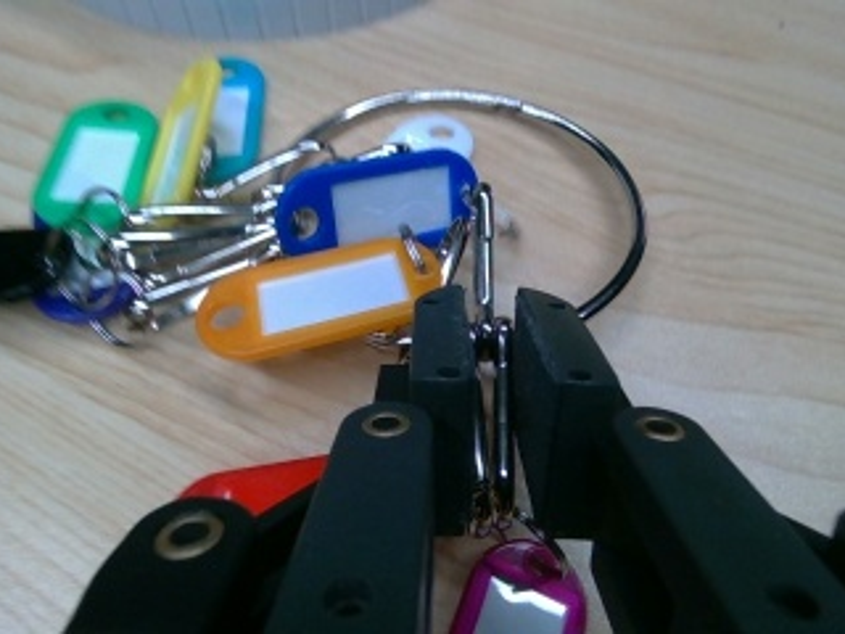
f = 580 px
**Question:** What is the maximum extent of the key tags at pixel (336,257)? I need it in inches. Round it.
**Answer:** 2

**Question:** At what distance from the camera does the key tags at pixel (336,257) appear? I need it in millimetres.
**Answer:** 124

